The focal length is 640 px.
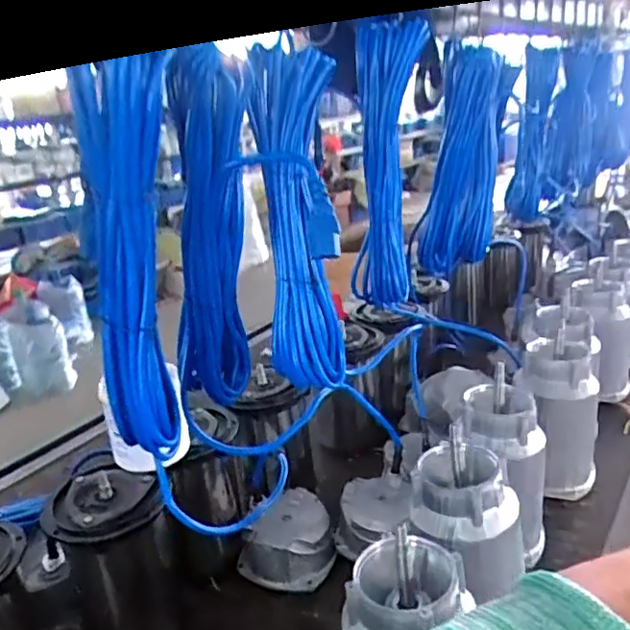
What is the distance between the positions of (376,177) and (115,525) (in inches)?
21.81

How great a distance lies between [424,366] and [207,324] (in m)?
0.672

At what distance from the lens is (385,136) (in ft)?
2.784

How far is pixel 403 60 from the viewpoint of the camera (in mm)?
860

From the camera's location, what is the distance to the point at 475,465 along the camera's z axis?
0.715 meters

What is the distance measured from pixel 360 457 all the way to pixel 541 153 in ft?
2.640

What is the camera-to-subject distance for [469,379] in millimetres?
1094

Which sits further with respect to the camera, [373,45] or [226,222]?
[373,45]

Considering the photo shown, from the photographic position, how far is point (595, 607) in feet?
0.672

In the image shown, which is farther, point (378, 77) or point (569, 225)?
point (569, 225)

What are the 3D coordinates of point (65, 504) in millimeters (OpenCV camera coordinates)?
(-287, 218, 733)

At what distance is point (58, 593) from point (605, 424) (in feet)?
2.993

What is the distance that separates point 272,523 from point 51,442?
2.071 feet

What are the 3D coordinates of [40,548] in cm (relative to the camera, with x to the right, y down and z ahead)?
(-35.1, 30.0, 81.7)

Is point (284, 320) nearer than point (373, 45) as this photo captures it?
Yes

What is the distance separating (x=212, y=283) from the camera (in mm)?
655

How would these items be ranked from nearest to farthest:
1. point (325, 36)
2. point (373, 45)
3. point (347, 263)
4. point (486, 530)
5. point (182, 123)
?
point (182, 123) → point (486, 530) → point (325, 36) → point (373, 45) → point (347, 263)

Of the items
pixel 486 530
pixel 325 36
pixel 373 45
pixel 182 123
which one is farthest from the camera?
pixel 373 45

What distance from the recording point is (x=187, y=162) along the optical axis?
0.586 m

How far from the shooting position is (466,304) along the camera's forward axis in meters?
1.562

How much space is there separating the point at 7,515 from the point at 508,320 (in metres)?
1.039

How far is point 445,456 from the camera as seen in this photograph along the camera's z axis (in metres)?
0.735

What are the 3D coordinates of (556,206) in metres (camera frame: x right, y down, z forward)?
(0.708, -0.317, 1.869)
